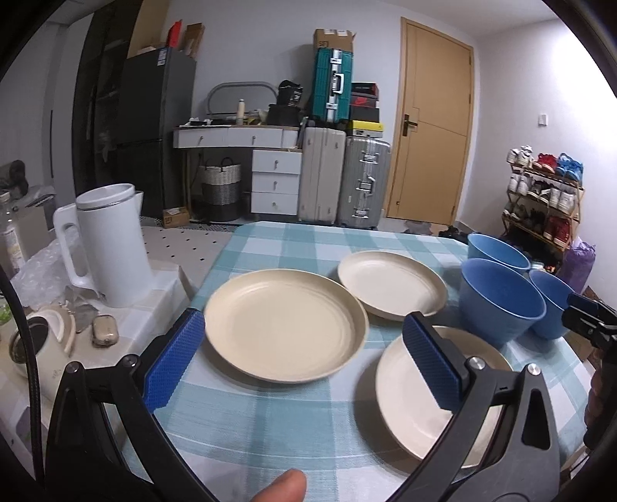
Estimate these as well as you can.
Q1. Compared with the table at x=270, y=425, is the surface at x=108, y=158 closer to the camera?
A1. no

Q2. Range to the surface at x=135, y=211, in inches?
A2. roughly 14in

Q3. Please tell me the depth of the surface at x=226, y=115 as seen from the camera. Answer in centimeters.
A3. roughly 171cm

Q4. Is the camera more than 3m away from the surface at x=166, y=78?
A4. no

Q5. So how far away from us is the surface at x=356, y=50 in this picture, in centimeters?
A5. roughly 157cm

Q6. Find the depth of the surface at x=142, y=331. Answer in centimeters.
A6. roughly 33cm

